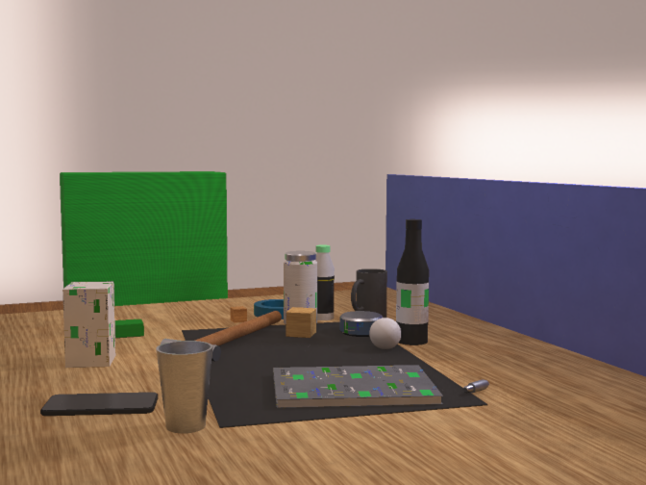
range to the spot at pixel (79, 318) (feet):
4.1
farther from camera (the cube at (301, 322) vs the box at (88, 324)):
cube
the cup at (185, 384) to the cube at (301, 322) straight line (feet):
1.8
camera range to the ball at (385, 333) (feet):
4.5
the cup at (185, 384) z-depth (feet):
3.1
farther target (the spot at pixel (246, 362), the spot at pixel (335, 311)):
spot at pixel (335, 311)
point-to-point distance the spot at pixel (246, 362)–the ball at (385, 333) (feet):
0.8
